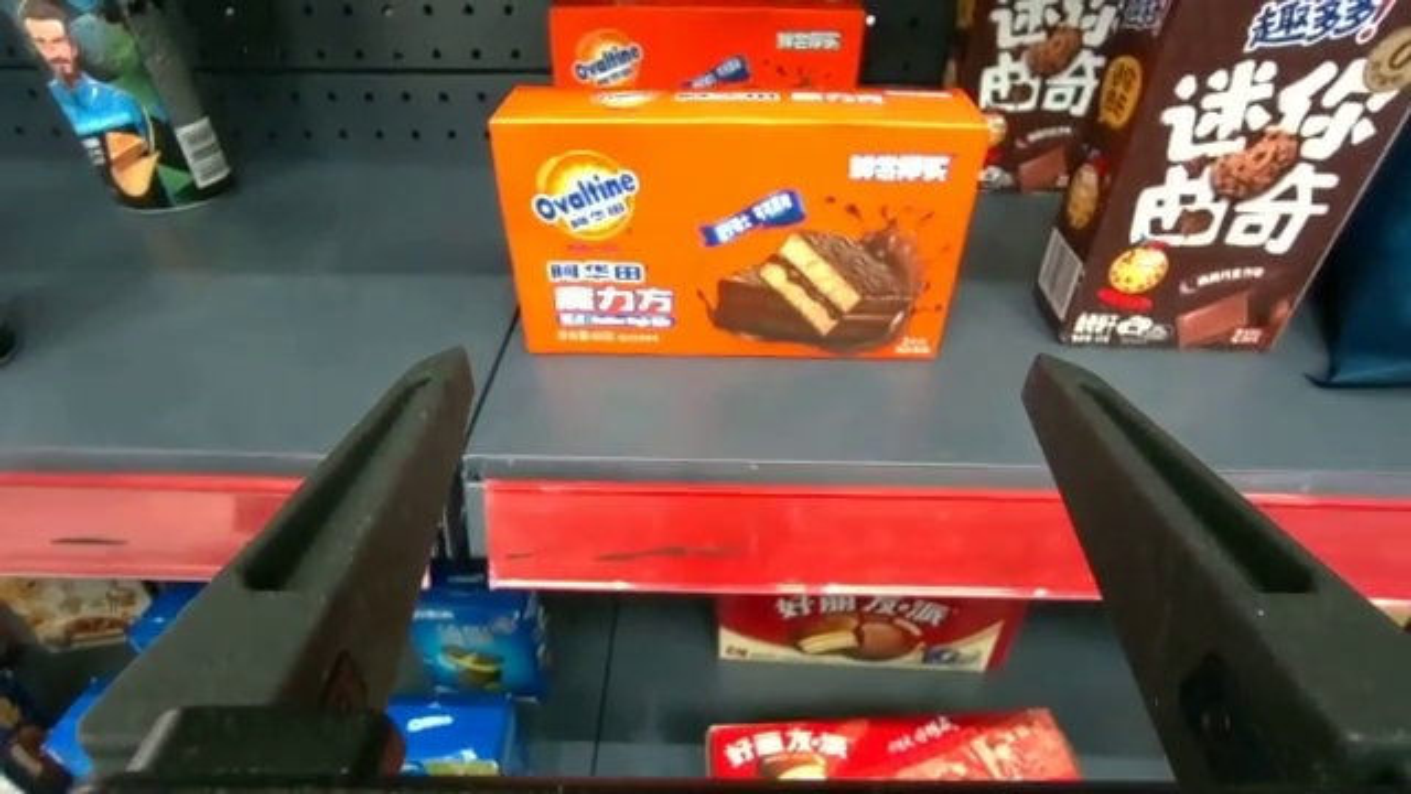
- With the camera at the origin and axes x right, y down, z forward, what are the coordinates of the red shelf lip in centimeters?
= [-4.2, 5.1, 25.1]
